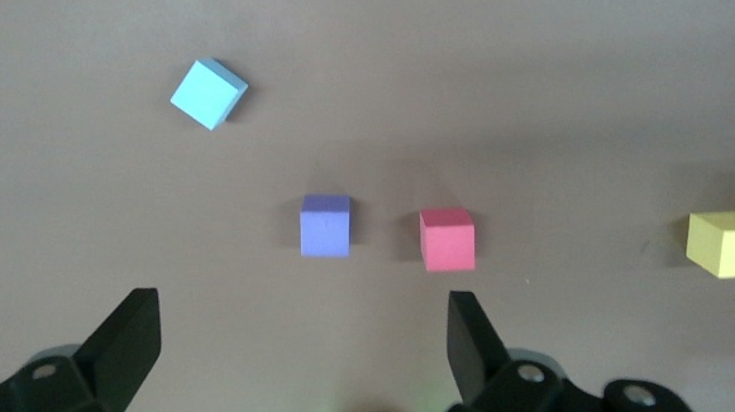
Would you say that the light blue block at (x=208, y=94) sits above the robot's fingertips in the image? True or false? True
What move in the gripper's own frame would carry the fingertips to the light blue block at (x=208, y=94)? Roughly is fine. Left: 14 centimeters, up: 7 centimeters, forward: 42 centimeters
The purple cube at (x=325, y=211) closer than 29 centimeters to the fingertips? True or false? False
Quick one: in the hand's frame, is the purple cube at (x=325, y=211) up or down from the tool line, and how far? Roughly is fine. Down: 7 centimeters
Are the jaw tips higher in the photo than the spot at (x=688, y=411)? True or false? True
